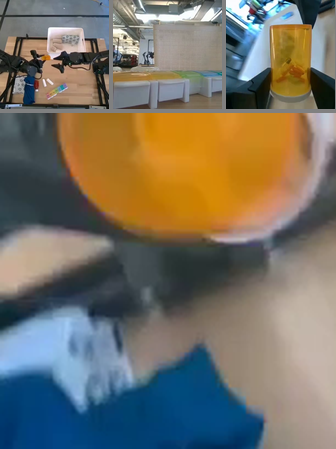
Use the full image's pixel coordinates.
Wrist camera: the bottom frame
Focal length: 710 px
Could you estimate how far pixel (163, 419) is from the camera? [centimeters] 42.7
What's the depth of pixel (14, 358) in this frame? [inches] 21.5
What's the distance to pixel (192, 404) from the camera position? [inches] 16.8
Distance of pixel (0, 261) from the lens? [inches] 28.9
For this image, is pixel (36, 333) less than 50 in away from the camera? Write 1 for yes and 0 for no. 1
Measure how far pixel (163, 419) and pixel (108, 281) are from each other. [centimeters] 22.5
